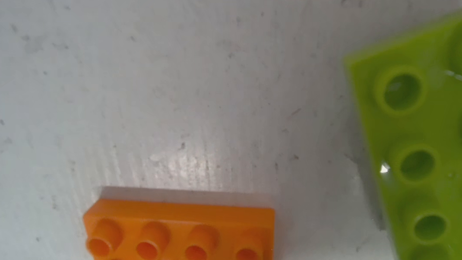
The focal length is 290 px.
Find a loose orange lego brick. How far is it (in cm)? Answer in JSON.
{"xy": [181, 255], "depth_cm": 9.9}
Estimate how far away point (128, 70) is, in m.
0.087
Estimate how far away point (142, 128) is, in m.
0.093
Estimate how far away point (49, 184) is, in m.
0.104
